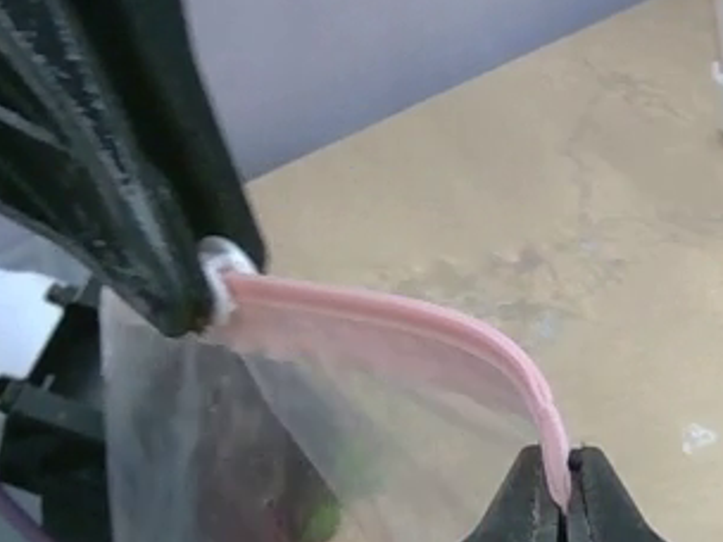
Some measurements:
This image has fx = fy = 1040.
nearer to lens (the spot at (474, 440) / the spot at (579, 317)): the spot at (474, 440)
the spot at (719, 457) vs the spot at (222, 519) farther: the spot at (719, 457)
depth to the pink strip at (384, 317): 16 cm
the spot at (434, 376) depth from viewpoint: 16 cm
the spot at (576, 462) depth value: 13 cm
